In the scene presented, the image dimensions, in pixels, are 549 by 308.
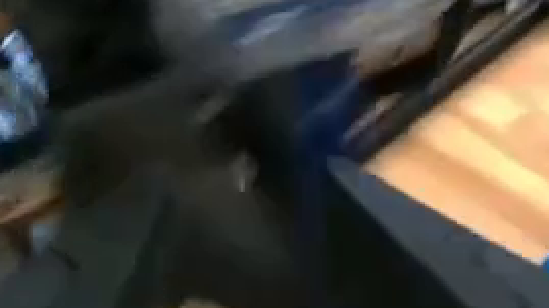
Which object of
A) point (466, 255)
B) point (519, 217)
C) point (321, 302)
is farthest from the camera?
point (519, 217)

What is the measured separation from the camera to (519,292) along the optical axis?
0.068 meters

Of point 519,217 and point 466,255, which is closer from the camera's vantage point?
point 466,255

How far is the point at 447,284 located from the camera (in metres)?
0.069

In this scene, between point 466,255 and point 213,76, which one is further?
point 213,76

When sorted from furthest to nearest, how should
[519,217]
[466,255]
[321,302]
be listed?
[519,217] → [321,302] → [466,255]

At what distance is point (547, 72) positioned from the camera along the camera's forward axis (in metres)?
0.610

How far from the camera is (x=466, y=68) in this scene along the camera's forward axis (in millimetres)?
644

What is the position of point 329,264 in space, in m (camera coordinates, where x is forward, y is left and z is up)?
(0.102, -0.008, -0.016)

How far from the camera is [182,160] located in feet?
0.479

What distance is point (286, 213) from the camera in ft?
0.476

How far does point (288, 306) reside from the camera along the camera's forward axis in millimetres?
146

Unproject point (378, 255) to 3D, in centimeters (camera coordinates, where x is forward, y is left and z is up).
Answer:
(8.5, -1.2, -1.2)

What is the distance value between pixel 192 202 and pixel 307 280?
1.14 inches

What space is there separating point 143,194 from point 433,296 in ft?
0.130

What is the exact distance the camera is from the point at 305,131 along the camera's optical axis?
0.154m

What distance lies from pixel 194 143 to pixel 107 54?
0.123 feet

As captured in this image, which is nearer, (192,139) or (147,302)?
(147,302)

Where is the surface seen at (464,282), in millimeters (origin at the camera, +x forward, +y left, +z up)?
(70, -18, -12)

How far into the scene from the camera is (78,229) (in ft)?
0.257

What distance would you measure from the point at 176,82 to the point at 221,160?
20 millimetres

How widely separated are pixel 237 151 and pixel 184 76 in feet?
0.068

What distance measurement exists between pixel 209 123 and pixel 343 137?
0.109 ft
